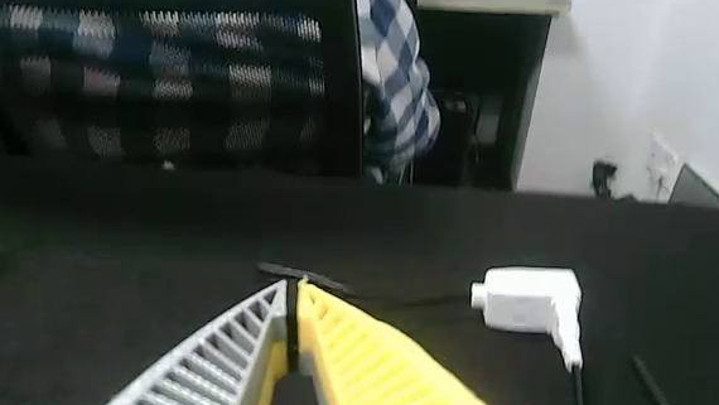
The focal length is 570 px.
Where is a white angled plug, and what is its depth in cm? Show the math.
Position in the image: (526, 302)
Edge pixels: (485, 319), (578, 319)
Span in the image = 578 - 485 = 93 px
Physical span ≈ 4.7 cm
Depth = focal length · physical span / span in the image = 570 · 4.7 / 93 = 28.8 cm
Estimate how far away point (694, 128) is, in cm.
126.3
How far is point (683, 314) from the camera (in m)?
0.335
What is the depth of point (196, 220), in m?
0.412
